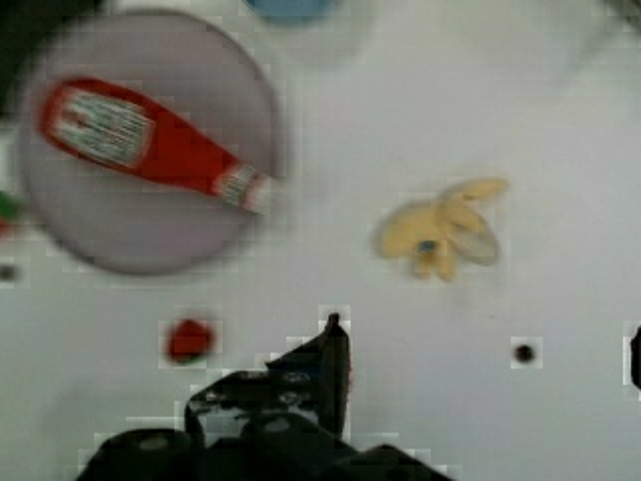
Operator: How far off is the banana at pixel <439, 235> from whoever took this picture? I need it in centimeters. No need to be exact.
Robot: 59
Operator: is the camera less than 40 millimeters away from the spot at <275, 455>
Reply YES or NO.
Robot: NO
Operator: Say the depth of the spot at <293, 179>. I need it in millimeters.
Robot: 608
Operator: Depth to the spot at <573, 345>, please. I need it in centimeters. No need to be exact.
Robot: 59
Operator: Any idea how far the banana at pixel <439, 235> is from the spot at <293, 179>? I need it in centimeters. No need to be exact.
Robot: 15
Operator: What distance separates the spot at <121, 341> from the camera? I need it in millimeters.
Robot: 609
